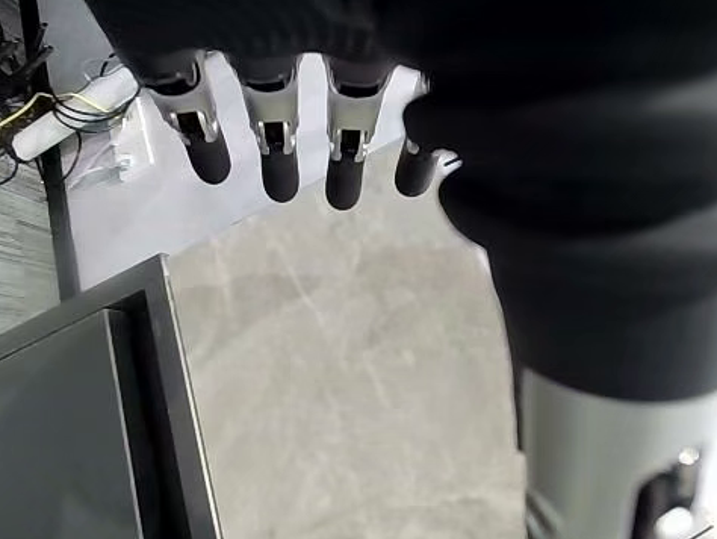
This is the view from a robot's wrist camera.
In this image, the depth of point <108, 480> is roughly 26.5 cm.
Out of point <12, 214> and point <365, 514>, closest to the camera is point <365, 514>.
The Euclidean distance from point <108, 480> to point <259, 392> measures 11.0 cm.
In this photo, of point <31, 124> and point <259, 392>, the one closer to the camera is point <259, 392>.
